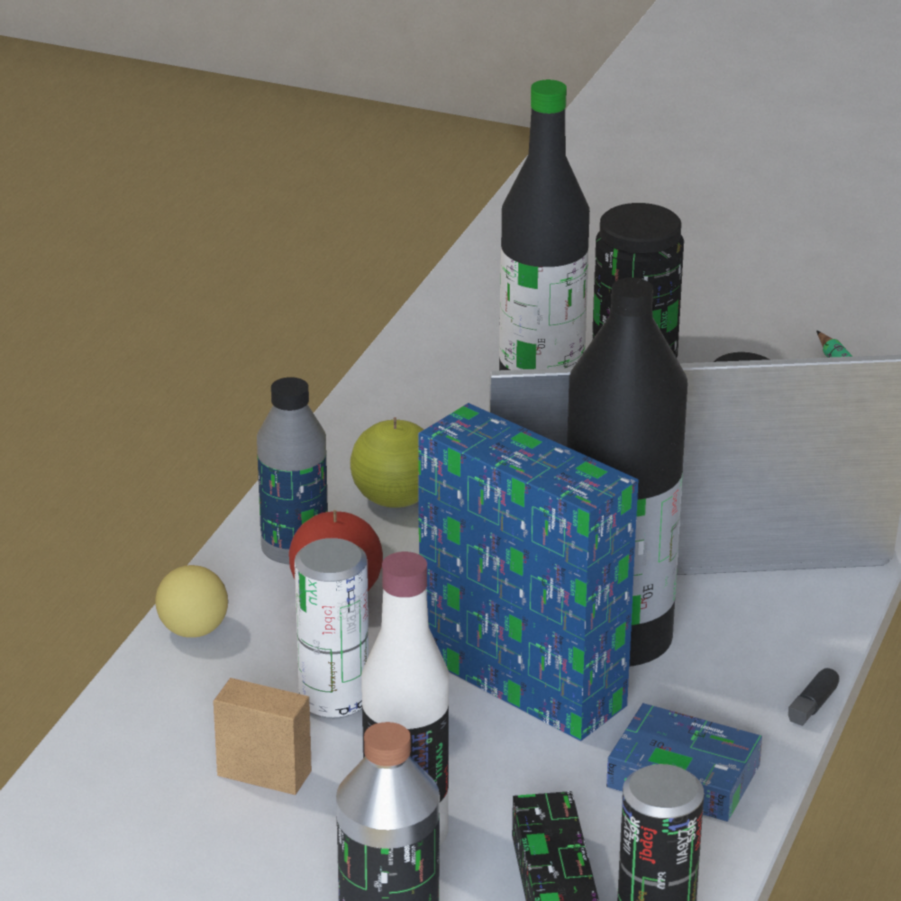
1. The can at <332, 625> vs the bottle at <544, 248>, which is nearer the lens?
the can
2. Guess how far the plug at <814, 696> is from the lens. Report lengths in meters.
2.07 m
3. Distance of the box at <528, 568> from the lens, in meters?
2.01 m
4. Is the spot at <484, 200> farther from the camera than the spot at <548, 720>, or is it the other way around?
the spot at <484, 200>
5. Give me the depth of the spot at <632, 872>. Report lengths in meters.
1.82 m
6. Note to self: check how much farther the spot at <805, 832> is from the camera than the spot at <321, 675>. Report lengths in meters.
1.13 m
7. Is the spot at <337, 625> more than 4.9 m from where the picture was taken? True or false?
false
